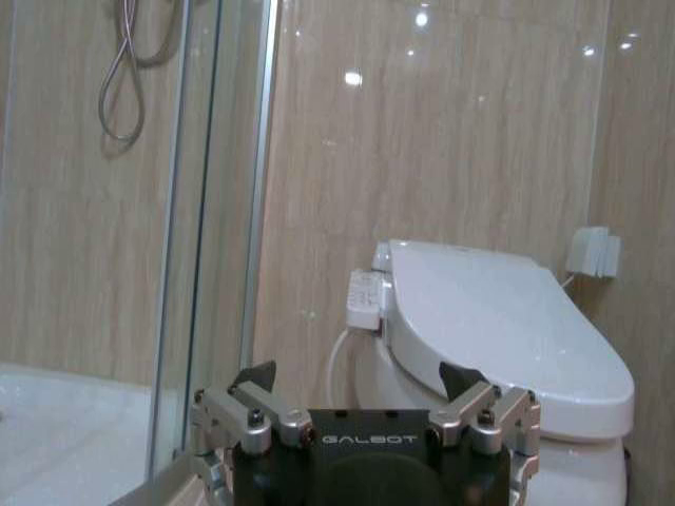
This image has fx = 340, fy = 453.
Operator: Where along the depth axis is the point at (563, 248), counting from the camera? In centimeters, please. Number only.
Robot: 111.9
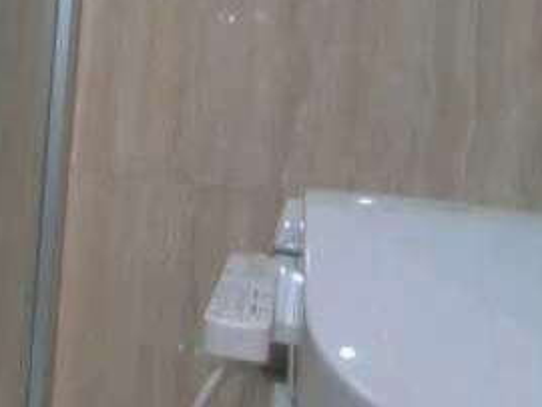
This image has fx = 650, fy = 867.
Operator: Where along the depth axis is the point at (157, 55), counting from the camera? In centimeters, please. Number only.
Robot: 107.9
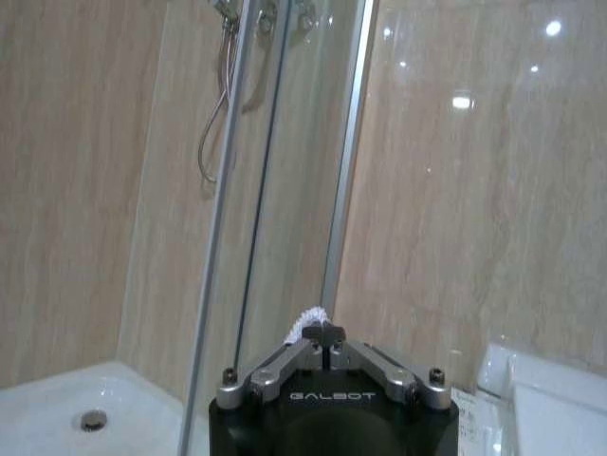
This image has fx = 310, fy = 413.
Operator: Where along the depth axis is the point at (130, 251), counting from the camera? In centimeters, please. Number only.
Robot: 117.7
